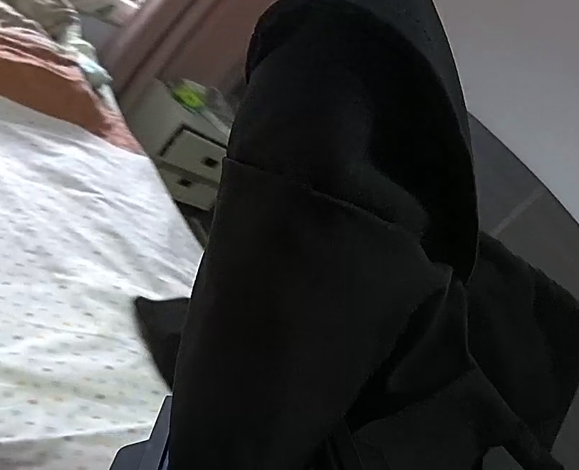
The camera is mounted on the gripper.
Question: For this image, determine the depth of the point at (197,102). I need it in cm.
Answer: 161.5 cm from the camera.

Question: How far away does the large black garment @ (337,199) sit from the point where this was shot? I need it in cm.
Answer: 8.5 cm from the camera.

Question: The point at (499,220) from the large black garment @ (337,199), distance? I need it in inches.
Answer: Close to 52.9 in.

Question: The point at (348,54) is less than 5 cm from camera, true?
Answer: No

